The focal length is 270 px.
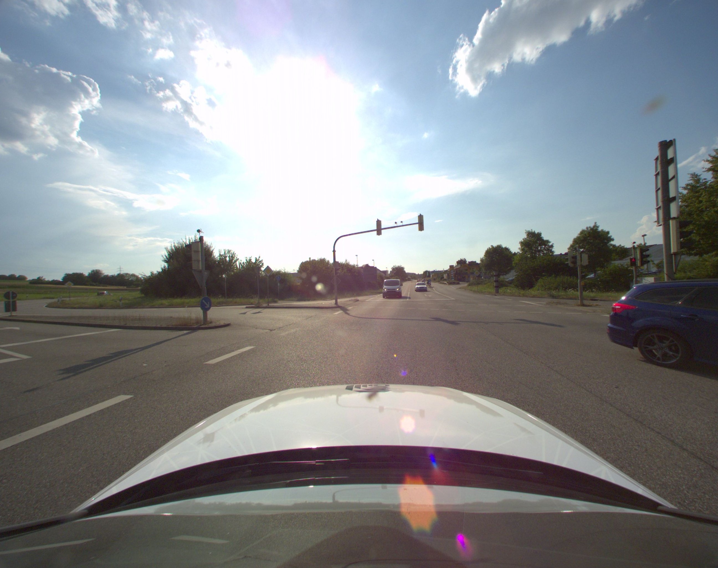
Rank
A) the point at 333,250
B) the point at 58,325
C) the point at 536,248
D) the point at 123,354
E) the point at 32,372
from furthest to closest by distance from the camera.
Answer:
the point at 536,248, the point at 333,250, the point at 58,325, the point at 123,354, the point at 32,372

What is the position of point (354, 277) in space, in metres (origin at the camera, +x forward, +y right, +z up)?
(46.41, -1.59, 0.85)

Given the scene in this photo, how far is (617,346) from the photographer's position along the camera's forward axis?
17.7 feet

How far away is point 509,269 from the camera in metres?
53.6

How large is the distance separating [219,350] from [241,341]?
1.07 meters

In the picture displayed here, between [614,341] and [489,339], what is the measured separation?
8.03ft

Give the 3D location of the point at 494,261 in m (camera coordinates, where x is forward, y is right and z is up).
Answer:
(53.68, 26.14, 4.14)

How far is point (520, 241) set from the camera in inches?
1841

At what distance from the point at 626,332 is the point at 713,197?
16160 mm

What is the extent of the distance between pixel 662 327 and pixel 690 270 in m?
27.7

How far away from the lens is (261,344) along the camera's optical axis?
282 inches

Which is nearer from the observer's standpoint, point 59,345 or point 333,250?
point 59,345

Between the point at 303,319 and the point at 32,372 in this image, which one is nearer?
the point at 32,372

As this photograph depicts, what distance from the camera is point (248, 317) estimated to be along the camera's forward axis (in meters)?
13.5

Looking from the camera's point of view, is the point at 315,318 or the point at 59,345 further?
the point at 315,318

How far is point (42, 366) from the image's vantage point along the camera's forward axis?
5.73 meters

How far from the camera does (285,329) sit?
946 centimetres

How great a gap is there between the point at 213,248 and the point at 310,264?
16.9 metres

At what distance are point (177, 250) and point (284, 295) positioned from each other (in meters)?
24.2

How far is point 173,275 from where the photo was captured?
125 ft

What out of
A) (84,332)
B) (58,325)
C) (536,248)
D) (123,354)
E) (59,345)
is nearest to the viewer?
(123,354)

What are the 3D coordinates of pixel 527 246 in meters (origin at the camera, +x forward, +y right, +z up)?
(46.75, 28.45, 6.13)

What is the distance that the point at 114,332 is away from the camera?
10341mm
